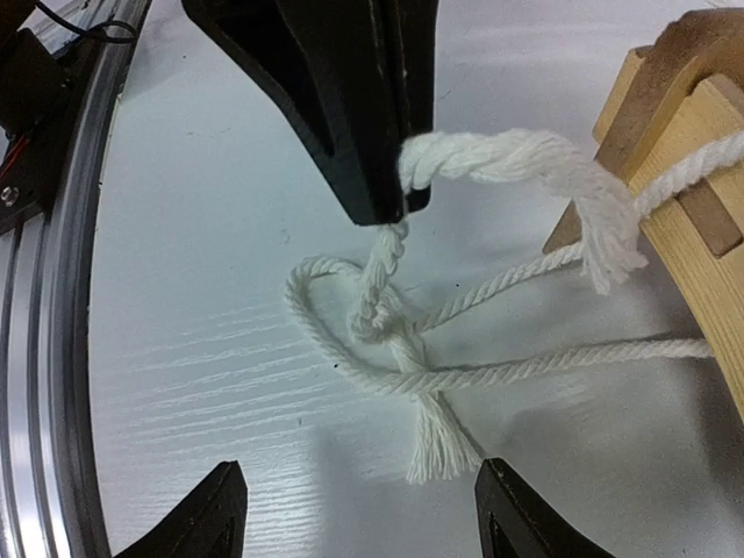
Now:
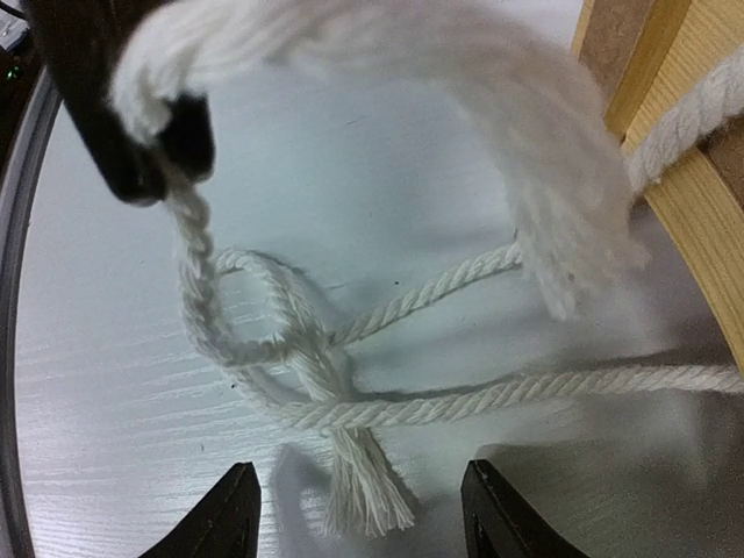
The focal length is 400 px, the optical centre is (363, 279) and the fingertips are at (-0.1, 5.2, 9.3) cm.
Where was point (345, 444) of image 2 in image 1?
[430, 405]
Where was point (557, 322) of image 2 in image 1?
[579, 312]
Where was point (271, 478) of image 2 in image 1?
[363, 441]
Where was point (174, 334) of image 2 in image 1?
[272, 327]
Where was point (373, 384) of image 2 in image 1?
[445, 360]
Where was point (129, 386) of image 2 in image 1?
[224, 374]
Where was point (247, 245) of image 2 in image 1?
[334, 254]
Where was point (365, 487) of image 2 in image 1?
[444, 439]
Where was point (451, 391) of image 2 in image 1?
[505, 362]
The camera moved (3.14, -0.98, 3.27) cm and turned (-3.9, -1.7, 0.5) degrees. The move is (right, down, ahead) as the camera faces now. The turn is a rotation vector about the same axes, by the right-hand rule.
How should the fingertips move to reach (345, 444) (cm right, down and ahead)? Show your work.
Same point in image 1: (430, 405)
Lens distortion: small
Without the rotation = (430, 405) rotated by (3.9, 1.7, -0.5) degrees = (442, 376)
Shift in x = 442 − 345 = 97 px
Pixels from centre = 442 − 363 = 79 px
Depth = (focal length × move right − pixels from centre × move ahead) / shift = (400 × 3.14 − 79 × 3.27) / 97 = (1256 − 258.33) / 97 = 997.67 / 97 = 10.3 cm
Right of the camera ≈ -0.5 cm
Down from the camera ≈ 4.5 cm
Offset = (right, down, depth) − fingertips = (-0.5, 4.5, 10.3) − (-0.1, 5.2, 9.3) = (-0.4, -0.7, 1.0) cm
Between the fingers? maybe
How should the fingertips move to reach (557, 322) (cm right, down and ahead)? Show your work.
Same point in image 1: (579, 312)
Lens distortion: large, but it has little effect on this depth
Without the rotation = (579, 312) rotated by (3.9, 1.7, -0.5) degrees = (594, 283)
Shift in y = 283 − 322 = -39 px
Pixels from centre = 283 − 279 = 4 px
Depth = (focal length × move down − pixels from centre × move ahead) / shift = (400 × (-0.98) − 4 × 3.27) / (-39) = (-392 − 13.08) / (-39) = -405.08 / (-39) = 10.4 cm
Right of the camera ≈ 5.5 cm
Down from the camera ≈ 1.2 cm
Offset = (right, down, depth) − fingertips = (5.5, 1.2, 10.4) − (-0.1, 5.2, 9.3) = (5.6, -4.0, 1.1) cm
Between the fingers? no
